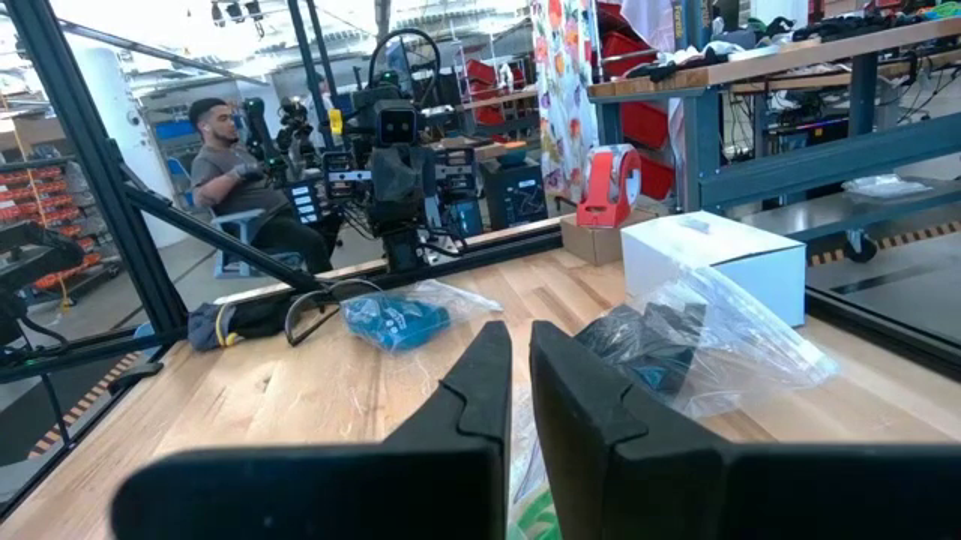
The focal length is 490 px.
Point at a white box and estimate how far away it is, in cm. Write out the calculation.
Location: (695, 239)
Endpoints: (622, 245), (804, 279)
Span in pixels = sqrt((804 - 622)^2 + (279 - 245)^2) = 185 px
True span ≈ 17.6 cm
Depth = focal length * true span / span in pixels = 490 * 17.6 / 185 = 46.6 cm
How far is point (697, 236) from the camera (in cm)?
48.1
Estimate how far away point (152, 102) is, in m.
4.34
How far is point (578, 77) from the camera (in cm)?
287.3
